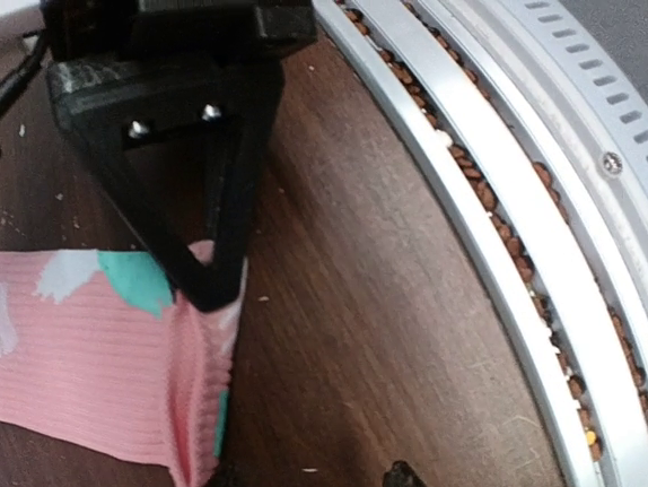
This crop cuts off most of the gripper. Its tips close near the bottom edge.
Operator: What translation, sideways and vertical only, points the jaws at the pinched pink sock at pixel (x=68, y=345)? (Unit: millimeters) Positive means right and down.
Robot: (-108, -3)
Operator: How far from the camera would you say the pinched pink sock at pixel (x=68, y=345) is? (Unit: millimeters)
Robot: 143
